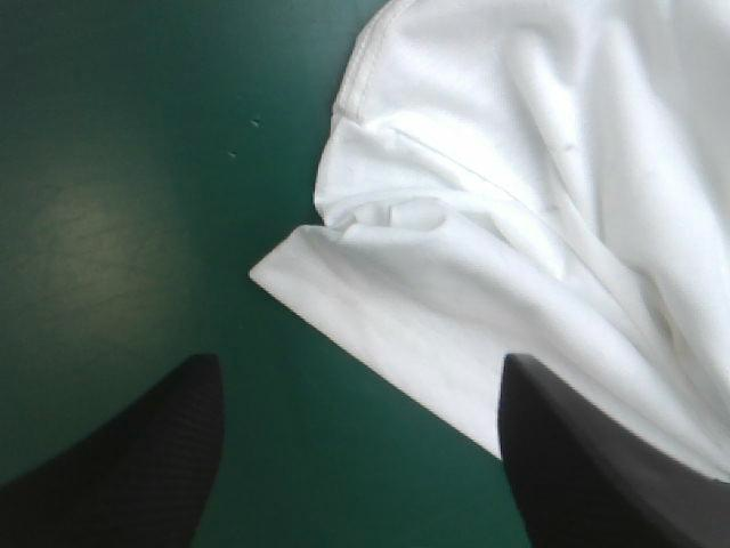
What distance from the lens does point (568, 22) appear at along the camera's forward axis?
19.5 cm

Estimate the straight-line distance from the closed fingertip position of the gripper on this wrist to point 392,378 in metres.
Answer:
0.106

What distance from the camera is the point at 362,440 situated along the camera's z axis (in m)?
0.230

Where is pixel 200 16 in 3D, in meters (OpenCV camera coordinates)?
(-0.052, -0.075, 0.185)

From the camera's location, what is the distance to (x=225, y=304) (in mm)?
210

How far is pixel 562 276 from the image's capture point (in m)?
0.207

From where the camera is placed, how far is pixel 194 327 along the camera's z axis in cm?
21.1

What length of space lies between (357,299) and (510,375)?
0.107 metres

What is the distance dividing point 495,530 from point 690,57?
20.4cm

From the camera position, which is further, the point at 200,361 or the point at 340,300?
the point at 340,300

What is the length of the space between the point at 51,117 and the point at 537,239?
0.562 feet

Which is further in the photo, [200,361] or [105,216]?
[105,216]

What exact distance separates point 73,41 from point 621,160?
193 mm

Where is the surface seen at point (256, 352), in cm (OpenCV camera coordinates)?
(-4.0, 4.1, 21.6)

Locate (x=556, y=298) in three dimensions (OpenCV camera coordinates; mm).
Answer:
(70, 19, 204)

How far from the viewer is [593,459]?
0.257 ft

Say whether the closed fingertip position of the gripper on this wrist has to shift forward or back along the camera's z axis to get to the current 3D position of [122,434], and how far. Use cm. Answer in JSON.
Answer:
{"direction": "back", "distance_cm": 3.6}

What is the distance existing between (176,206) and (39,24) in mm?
70

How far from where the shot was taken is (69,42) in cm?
18.3

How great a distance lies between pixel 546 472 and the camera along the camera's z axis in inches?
3.73

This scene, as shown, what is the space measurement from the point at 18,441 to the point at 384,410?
140 millimetres

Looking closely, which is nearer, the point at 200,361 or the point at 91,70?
the point at 200,361

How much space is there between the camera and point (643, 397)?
224 millimetres

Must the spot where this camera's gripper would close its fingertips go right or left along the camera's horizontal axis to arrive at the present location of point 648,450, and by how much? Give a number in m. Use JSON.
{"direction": "right", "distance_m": 0.039}

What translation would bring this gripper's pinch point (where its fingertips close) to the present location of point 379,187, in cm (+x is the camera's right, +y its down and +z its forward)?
(0.5, -5.3, 8.3)
